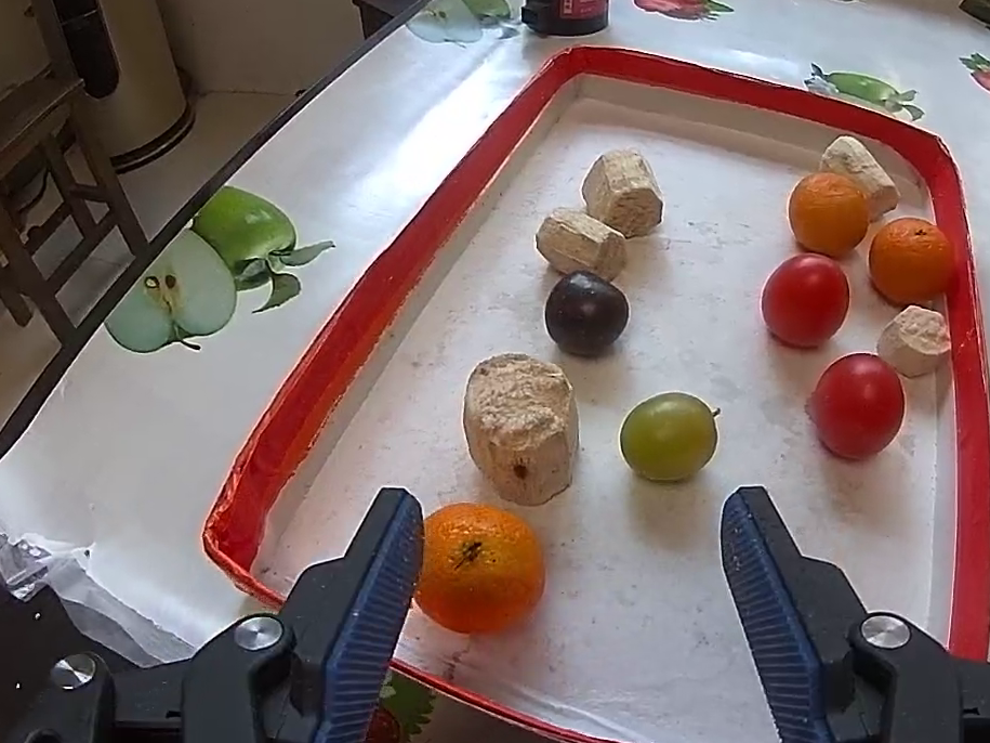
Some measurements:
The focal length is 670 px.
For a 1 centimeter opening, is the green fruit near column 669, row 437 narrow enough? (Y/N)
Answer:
N
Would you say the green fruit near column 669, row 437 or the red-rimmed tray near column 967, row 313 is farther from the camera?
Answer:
The red-rimmed tray
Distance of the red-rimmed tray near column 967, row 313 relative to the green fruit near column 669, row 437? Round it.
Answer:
13 centimeters
